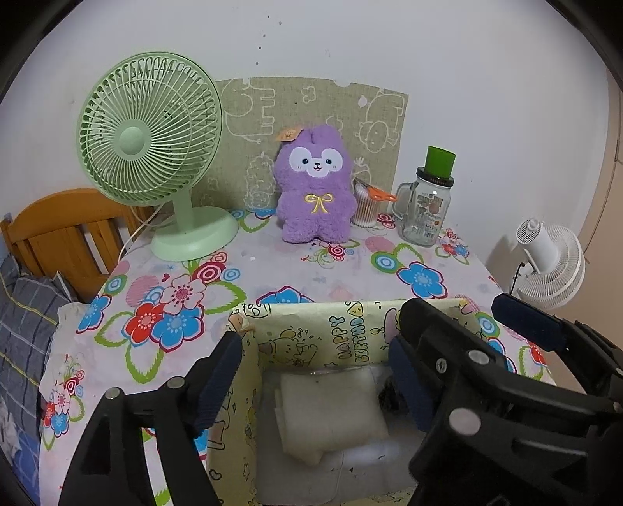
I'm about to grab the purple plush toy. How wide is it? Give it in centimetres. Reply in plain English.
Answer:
About 12.2 centimeters.
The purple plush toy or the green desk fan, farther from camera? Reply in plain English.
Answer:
The purple plush toy is the farther one.
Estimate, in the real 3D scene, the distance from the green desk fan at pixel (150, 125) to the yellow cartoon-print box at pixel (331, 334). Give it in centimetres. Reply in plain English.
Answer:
roughly 28.8 centimeters
